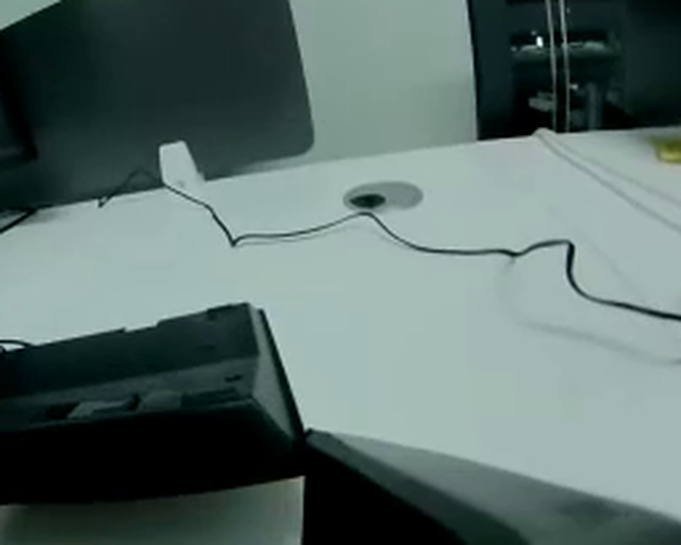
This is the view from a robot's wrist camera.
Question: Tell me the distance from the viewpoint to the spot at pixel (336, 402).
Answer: 18.6cm.

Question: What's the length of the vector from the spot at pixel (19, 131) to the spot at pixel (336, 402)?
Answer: 37.1cm.

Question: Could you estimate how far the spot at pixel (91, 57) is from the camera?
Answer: 35.2cm.

